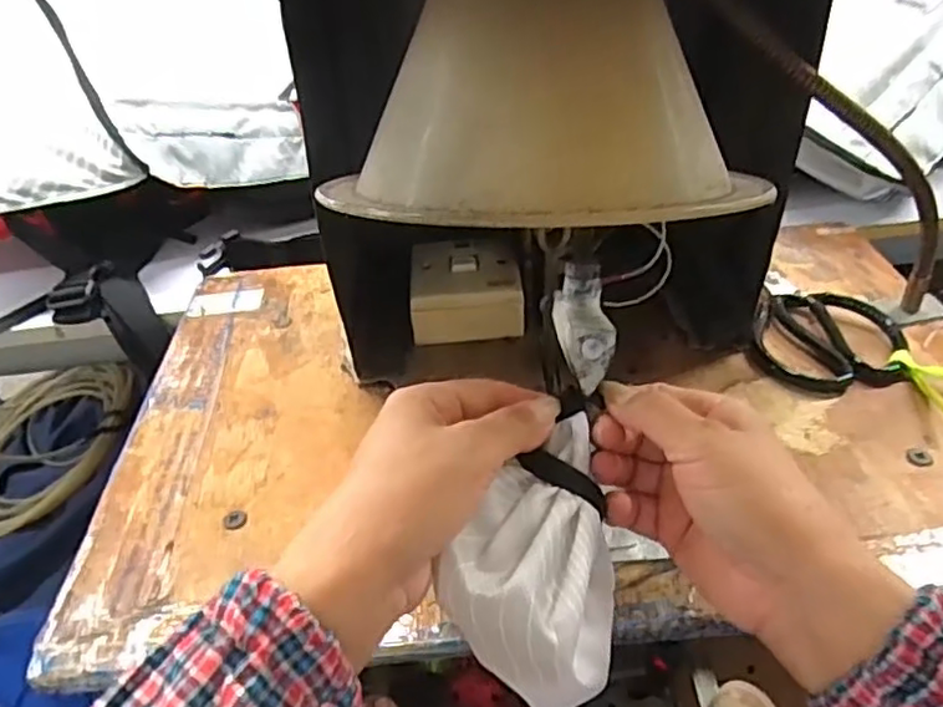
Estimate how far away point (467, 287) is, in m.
0.566
